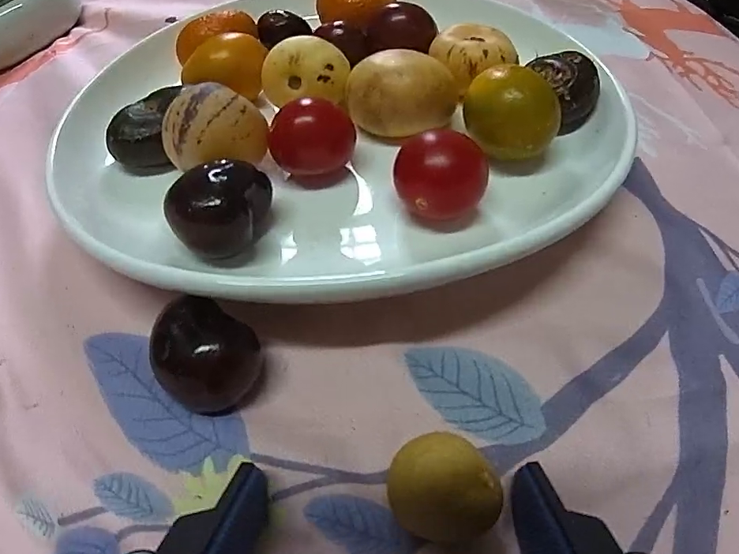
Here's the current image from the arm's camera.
- Would the dark plum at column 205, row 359 be in the half of this photo touching the neighbouring image if the neighbour went on the right?
= no
- Which way would a fan aimed from the dark plum at the small tan fruit at column 442, row 487 push the air, left or right as seen by the camera?
= right
